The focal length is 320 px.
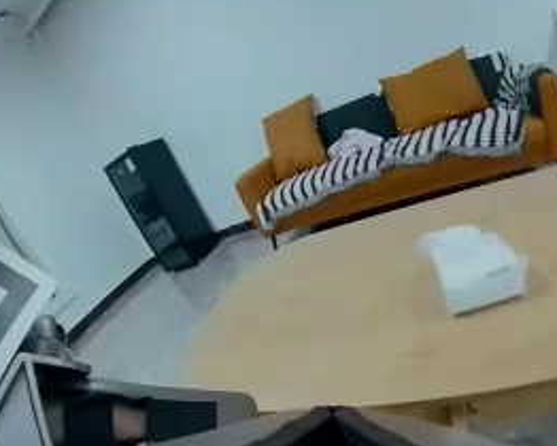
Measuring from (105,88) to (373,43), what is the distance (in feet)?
7.355

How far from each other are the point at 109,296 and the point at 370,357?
10.065 ft

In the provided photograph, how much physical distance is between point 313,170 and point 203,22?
1369mm

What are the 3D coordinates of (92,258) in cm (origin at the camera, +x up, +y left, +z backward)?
(-29.5, 174.0, -286.5)

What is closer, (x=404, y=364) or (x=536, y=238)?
(x=404, y=364)

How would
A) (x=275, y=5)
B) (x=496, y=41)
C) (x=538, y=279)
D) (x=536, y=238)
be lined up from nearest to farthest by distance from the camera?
(x=538, y=279), (x=536, y=238), (x=496, y=41), (x=275, y=5)

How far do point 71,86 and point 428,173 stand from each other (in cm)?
316.7

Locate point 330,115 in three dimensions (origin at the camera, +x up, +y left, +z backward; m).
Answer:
(0.711, -0.327, -2.064)

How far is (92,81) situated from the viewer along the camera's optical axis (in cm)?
267.1

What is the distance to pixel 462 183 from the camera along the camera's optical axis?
1.431 meters

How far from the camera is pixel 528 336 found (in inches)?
10.54

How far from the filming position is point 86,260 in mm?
2806

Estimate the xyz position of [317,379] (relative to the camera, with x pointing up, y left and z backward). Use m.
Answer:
(-0.199, -0.046, -0.378)

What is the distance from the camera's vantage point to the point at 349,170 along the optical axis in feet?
5.204

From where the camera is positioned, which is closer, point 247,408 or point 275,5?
point 247,408

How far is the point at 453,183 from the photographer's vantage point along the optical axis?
1387mm

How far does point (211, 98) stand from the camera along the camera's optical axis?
2.372m

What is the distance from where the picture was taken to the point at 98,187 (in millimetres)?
3058

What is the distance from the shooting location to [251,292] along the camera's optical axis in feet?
2.280

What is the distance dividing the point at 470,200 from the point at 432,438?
630mm

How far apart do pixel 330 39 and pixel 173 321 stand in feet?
6.581

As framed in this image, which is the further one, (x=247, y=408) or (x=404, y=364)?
(x=404, y=364)

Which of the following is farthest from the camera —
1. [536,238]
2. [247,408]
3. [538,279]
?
[536,238]
